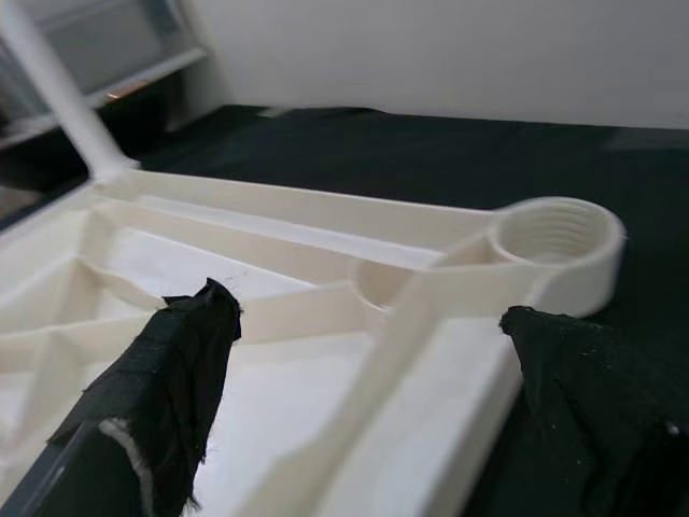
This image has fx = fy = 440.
How much depth separates the surface at 206,394 from the surface at 345,303? Report lengths in centimeters. -> 15 cm.
How far is the surface at 423,320 from where the picture was taken? Report lengths in centimeters. -> 21 cm.
I'm wondering how far the surface at 345,303 is from the surface at 313,358. Report lengths in centimeters. -> 3 cm.
Say how far the surface at 56,383 is from the surface at 350,481. Report lengths in centimeters. -> 19 cm.
The surface at 519,289 is how far from the camera? Report lengths in centimeters. -> 20 cm.
what is distance of the surface at 56,383 to the camera
Report lengths in centimeters. -> 25 cm.
